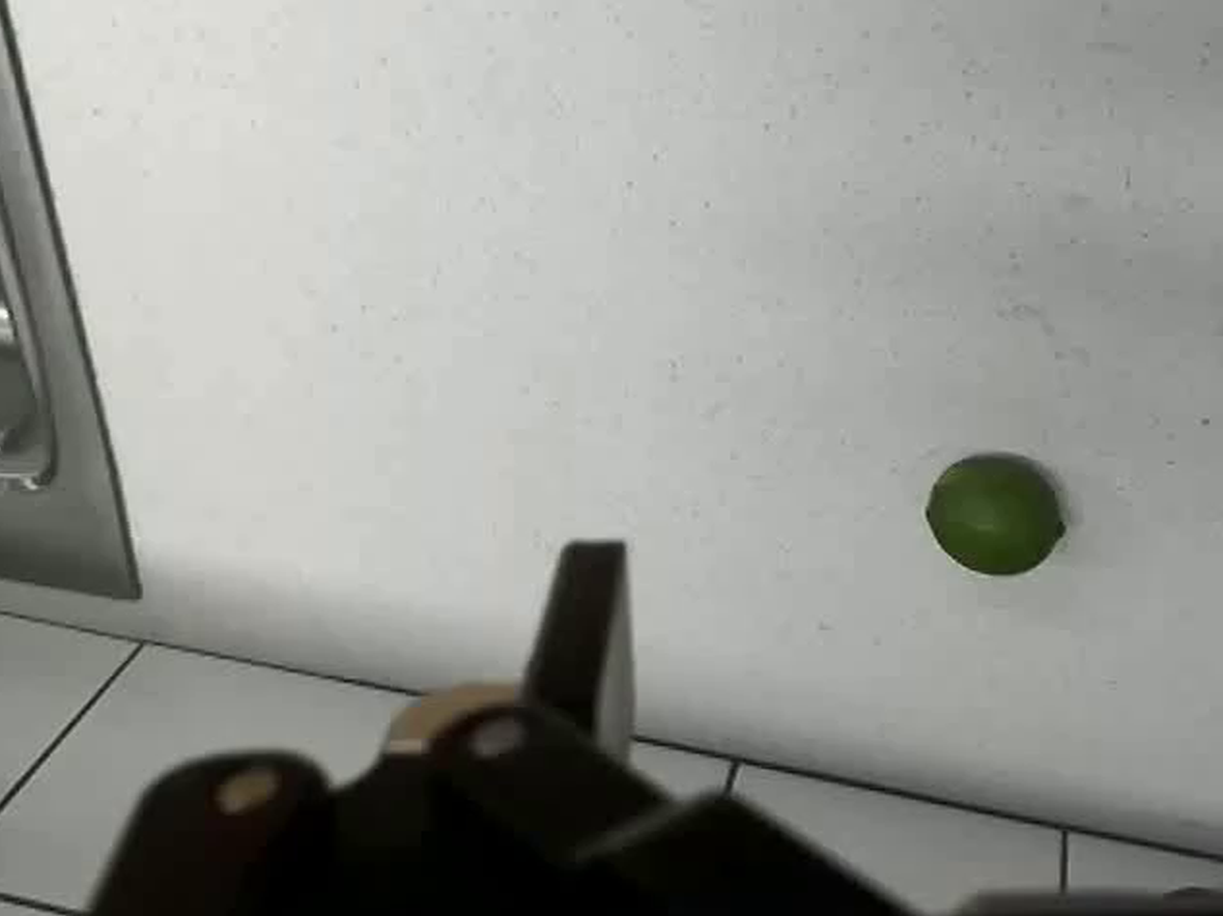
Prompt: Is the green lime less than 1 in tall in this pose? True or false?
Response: false

